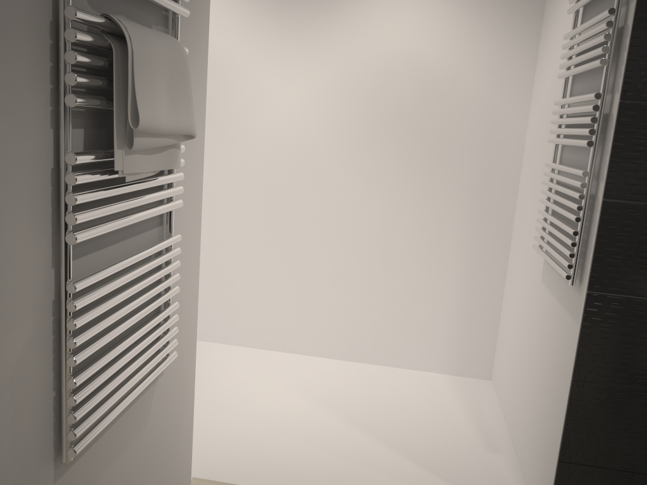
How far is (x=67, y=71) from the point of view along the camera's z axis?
93 cm

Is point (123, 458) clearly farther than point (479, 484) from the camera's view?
No

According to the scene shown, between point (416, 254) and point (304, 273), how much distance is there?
0.61 meters

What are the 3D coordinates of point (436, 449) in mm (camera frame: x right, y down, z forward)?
(464, 927, 2304)

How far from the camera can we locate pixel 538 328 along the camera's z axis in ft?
7.10

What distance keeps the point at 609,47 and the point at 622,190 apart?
1.36 feet

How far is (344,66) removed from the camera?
9.28 feet

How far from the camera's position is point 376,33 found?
2.78m

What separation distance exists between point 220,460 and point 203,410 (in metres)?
0.38

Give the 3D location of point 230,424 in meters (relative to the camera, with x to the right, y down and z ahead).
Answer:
(-0.39, 0.85, 2.37)

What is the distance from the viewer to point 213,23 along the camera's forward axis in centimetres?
289

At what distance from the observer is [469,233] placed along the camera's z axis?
9.43ft

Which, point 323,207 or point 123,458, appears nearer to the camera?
point 123,458

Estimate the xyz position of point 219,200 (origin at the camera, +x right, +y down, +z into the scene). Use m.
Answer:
(-0.56, -0.13, 3.04)

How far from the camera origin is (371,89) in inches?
111

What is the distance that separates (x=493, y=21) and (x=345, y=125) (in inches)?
34.0

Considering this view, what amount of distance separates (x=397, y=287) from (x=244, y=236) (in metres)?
0.87

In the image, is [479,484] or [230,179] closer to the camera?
[479,484]

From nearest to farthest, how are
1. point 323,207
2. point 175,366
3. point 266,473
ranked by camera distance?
1. point 175,366
2. point 266,473
3. point 323,207

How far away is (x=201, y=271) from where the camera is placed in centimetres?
313

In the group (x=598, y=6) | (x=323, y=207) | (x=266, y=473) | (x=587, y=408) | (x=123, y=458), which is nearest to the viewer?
(x=123, y=458)

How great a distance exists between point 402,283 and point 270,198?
83 centimetres

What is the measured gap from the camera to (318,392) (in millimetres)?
2708
